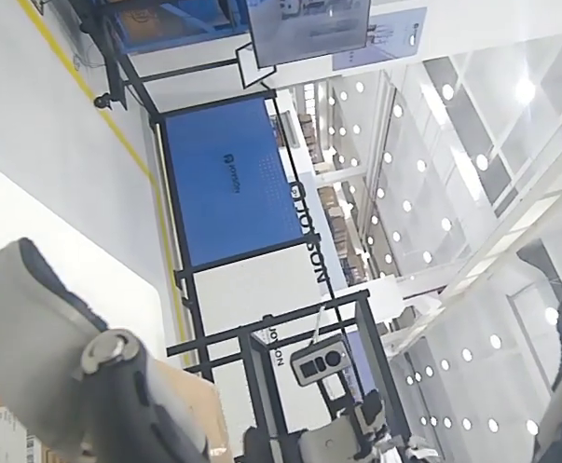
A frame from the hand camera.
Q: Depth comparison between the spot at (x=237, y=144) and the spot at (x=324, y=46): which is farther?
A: the spot at (x=237, y=144)
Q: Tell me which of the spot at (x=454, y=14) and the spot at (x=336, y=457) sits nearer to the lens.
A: the spot at (x=336, y=457)
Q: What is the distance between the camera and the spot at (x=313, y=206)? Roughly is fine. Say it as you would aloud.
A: thirteen feet
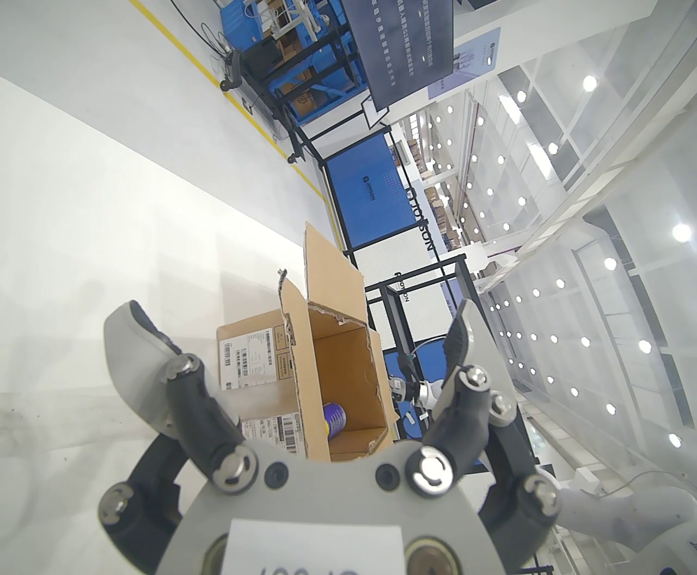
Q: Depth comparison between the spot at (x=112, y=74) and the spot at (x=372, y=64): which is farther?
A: the spot at (x=372, y=64)
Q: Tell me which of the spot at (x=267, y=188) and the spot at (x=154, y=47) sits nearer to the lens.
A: the spot at (x=154, y=47)
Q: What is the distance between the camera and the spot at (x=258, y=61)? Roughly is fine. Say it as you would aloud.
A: seven feet
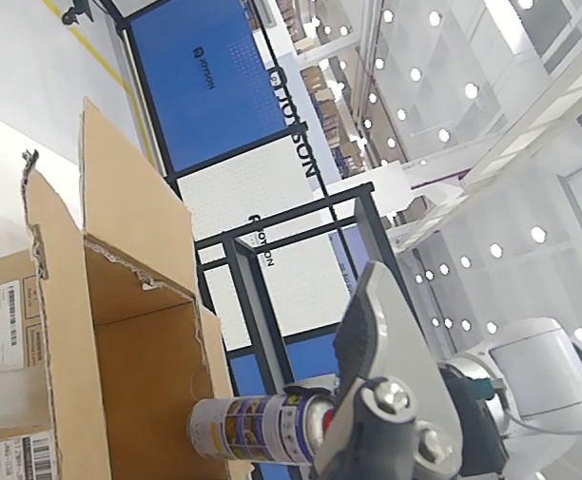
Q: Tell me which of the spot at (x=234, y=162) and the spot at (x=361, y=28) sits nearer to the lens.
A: the spot at (x=234, y=162)
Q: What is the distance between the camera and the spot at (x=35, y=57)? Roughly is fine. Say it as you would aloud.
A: seven feet
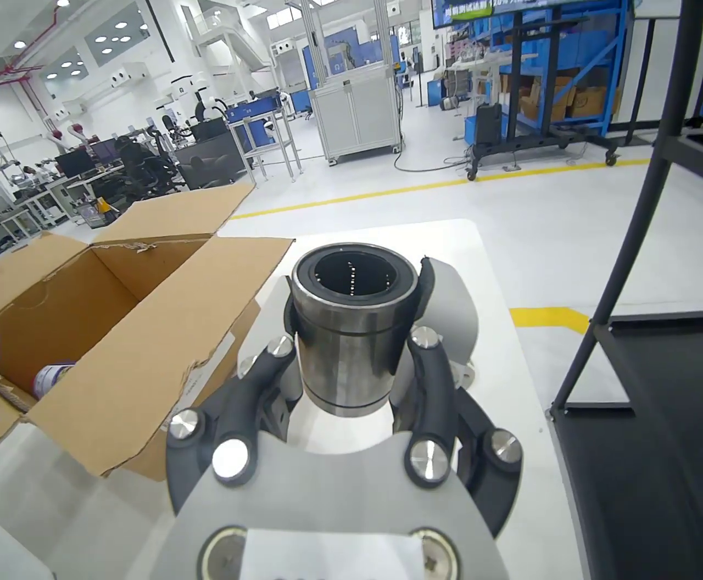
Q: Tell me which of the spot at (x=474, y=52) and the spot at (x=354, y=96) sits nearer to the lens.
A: the spot at (x=474, y=52)
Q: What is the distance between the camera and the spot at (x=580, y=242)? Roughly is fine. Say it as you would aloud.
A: four feet
